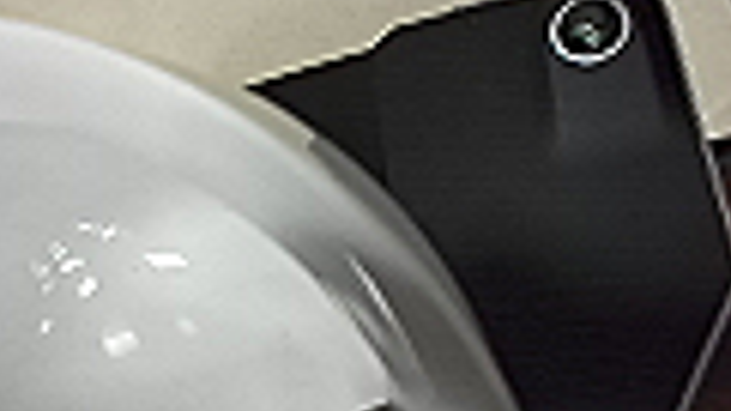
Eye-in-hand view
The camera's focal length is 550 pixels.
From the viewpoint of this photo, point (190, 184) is 0.147 meters away.
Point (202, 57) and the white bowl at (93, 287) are 0.731 meters apart.
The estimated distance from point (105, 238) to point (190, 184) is 0.042 meters.
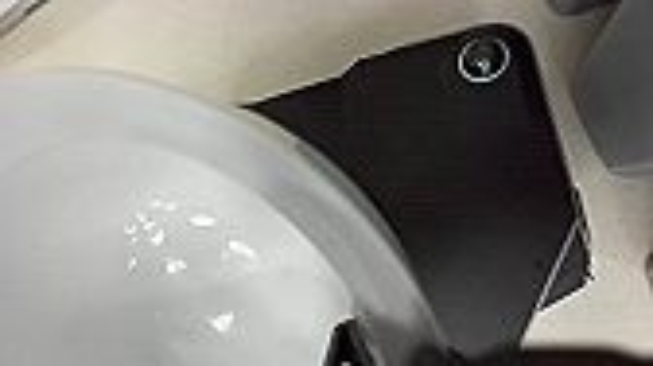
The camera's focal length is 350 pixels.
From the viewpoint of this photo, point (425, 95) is 0.427 meters away.
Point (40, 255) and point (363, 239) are 0.152 meters apart.
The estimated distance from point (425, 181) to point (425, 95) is 0.106 meters.
